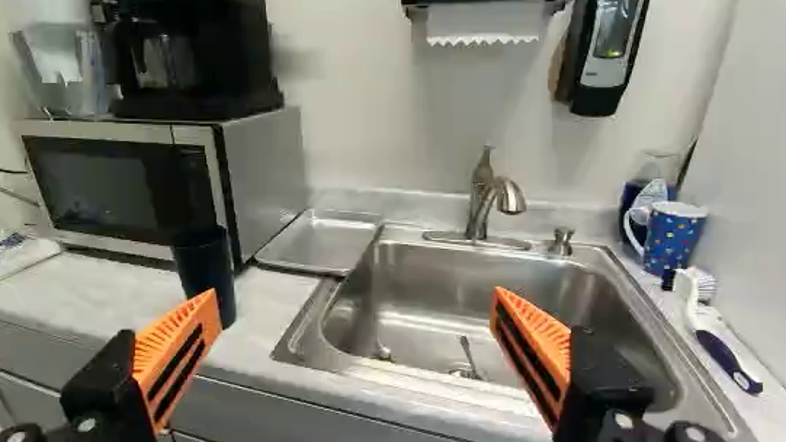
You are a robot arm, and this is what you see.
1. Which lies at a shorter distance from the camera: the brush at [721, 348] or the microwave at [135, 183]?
The brush
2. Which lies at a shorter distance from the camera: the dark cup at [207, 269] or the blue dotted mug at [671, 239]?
The dark cup
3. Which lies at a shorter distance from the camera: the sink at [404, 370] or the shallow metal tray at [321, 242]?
The sink
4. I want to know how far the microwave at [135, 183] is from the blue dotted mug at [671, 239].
107.5 cm
